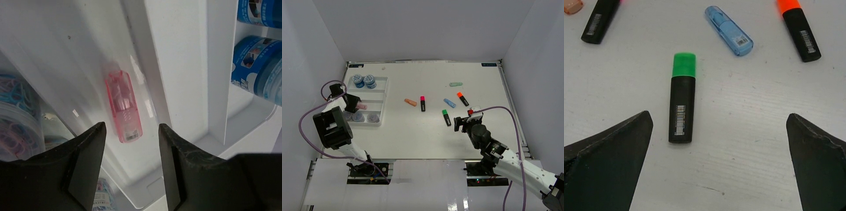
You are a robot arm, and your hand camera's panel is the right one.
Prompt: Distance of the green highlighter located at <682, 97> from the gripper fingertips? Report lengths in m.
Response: 0.133 m

